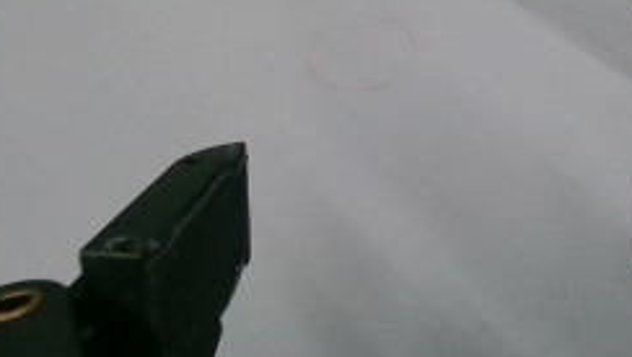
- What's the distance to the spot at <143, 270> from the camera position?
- 6.7 centimeters.
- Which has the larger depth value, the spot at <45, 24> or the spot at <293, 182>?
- The spot at <45, 24>.
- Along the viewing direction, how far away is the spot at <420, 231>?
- 15.3 centimeters.
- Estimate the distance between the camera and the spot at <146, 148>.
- 18.8 centimeters.
